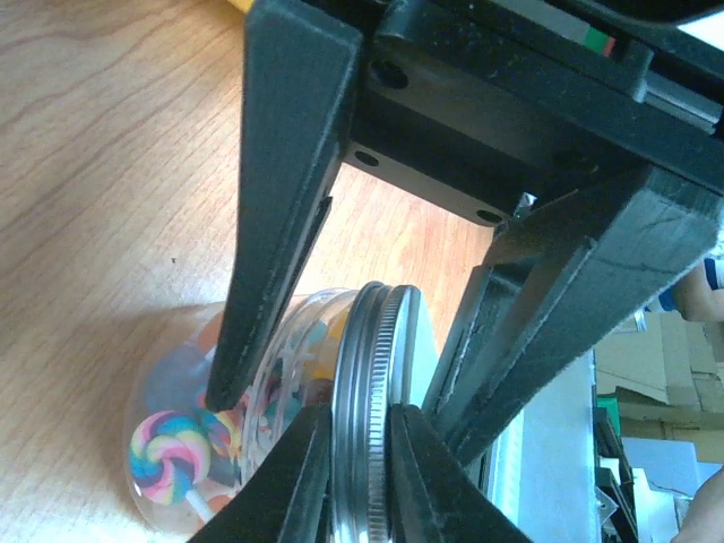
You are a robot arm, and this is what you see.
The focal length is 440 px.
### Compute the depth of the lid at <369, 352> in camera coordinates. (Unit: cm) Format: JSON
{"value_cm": 9.5}

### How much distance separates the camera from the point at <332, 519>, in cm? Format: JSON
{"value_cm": 8.8}

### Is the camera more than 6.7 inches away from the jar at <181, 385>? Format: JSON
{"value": false}

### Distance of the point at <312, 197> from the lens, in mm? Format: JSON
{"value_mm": 82}

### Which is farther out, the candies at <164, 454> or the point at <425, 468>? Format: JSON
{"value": "candies at <164, 454>"}

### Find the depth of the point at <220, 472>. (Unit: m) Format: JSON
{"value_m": 0.116}

